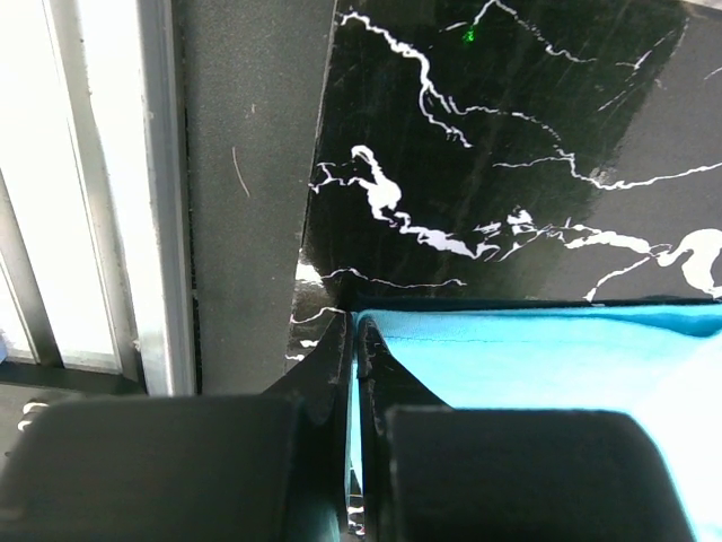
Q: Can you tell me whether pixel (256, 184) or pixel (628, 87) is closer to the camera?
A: Pixel (628, 87).
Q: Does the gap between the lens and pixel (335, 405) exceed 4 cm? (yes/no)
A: Yes.
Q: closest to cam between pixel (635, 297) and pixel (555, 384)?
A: Pixel (635, 297).
